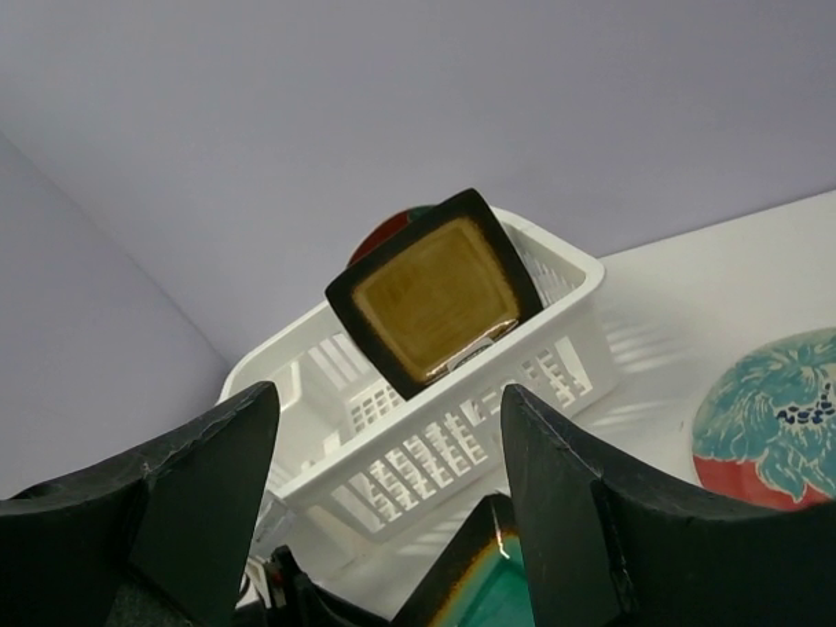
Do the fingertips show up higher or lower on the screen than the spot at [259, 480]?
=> higher
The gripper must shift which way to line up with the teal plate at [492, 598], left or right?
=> right
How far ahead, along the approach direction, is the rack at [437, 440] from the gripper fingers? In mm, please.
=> 161 mm
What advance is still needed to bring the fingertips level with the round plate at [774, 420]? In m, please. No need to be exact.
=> 0.13 m
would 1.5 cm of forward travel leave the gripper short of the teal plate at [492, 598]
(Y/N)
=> Y
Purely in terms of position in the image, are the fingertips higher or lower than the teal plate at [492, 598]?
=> higher
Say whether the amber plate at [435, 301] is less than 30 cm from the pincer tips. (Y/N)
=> N
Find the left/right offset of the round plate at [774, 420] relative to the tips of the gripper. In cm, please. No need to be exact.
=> 29 cm to the right
